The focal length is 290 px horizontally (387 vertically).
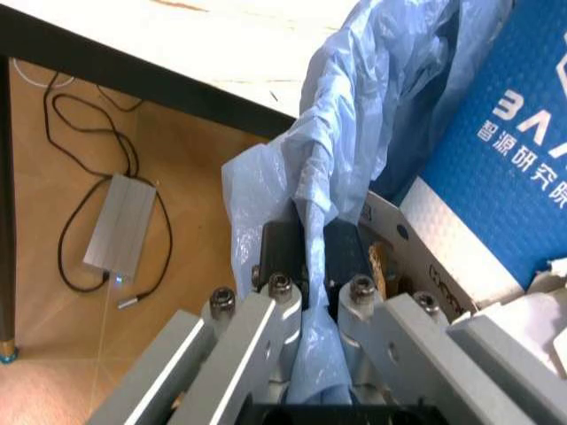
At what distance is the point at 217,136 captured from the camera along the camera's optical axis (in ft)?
4.057

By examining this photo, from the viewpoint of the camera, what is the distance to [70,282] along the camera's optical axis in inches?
30.22

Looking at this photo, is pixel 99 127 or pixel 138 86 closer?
pixel 138 86

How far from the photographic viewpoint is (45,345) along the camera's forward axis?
0.692m

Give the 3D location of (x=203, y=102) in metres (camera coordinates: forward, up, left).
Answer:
(0.263, 0.078, 0.072)

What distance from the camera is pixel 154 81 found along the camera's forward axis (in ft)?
0.802

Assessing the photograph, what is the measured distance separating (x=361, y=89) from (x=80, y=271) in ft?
2.935

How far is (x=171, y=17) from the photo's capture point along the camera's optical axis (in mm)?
252

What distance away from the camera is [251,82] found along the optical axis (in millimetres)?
271

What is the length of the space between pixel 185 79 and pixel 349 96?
163 mm

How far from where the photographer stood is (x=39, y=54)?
0.724 ft

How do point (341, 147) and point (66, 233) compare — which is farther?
point (66, 233)

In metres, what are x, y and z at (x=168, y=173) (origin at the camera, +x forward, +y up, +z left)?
(1.047, 0.116, 0.412)

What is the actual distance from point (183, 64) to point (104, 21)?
0.195 ft

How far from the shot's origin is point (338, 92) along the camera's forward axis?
0.443 feet

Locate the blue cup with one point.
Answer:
[509,167]

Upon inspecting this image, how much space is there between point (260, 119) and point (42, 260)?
0.795 m

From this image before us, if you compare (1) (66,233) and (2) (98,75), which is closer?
(2) (98,75)

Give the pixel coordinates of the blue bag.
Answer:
(354, 114)
